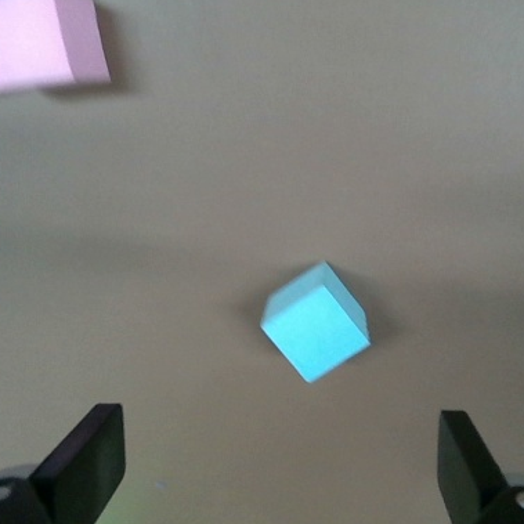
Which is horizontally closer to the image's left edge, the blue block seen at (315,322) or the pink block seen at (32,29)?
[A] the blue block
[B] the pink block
B

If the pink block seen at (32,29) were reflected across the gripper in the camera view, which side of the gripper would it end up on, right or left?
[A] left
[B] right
B

